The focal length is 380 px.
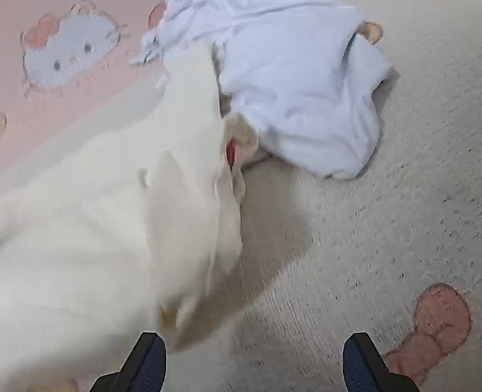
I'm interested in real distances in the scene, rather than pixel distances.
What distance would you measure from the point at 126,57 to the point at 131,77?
0.077 meters

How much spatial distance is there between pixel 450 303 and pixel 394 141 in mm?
105

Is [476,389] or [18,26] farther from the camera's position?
[18,26]

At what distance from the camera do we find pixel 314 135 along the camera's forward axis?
219 mm

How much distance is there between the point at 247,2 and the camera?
1.044 feet

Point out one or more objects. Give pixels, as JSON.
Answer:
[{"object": "cream garment", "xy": [62, 269]}]

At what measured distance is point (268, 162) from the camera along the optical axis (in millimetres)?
238

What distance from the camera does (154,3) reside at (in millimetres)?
533

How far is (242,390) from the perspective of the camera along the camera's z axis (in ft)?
0.525

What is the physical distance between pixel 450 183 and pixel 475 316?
0.077 metres

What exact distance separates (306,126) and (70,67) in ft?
1.553

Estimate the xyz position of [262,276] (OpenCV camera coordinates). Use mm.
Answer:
(11, 42, 192)

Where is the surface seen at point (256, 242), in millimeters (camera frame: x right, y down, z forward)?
(8, 25, 206)

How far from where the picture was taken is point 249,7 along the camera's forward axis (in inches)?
12.55

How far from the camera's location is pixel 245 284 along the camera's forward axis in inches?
7.56

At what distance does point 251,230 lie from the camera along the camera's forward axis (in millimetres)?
211

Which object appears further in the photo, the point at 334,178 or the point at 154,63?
the point at 154,63
